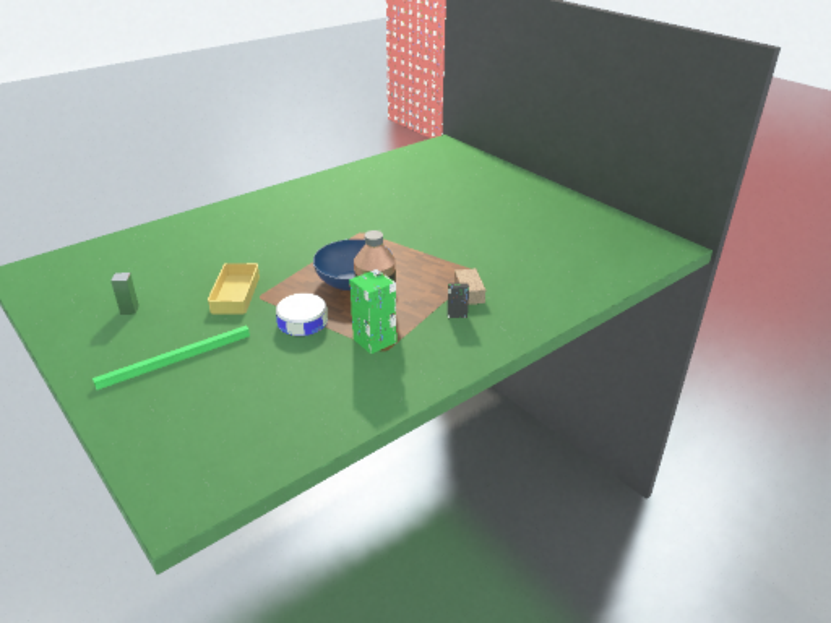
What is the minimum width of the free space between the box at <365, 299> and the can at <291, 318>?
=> about 2 in
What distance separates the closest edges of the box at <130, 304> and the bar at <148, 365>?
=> about 6 in
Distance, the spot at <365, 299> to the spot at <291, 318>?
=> about 6 in
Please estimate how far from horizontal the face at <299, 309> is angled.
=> about 0 deg
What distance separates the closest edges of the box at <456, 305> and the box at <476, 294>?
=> about 1 in
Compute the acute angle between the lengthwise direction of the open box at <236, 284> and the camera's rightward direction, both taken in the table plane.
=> about 89 deg
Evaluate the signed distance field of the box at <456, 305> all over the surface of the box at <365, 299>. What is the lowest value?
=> about 4 in
